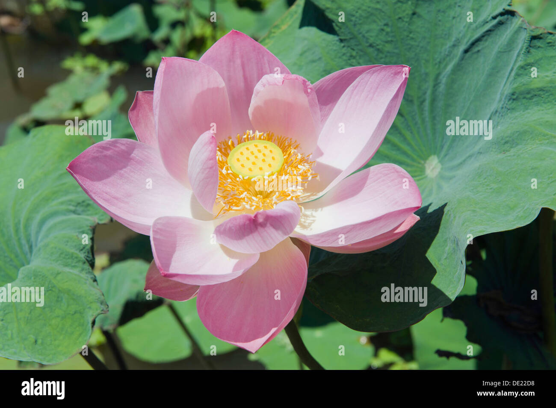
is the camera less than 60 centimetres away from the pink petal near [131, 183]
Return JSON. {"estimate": true}
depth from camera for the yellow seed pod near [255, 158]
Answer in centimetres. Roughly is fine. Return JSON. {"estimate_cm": 40}
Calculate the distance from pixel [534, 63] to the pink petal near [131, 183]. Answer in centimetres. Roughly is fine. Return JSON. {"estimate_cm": 24}
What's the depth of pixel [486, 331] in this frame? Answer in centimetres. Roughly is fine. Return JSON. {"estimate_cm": 47}
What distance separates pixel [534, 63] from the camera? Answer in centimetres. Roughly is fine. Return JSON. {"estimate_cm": 41}
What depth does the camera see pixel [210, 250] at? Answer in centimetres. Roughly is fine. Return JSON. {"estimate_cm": 37}
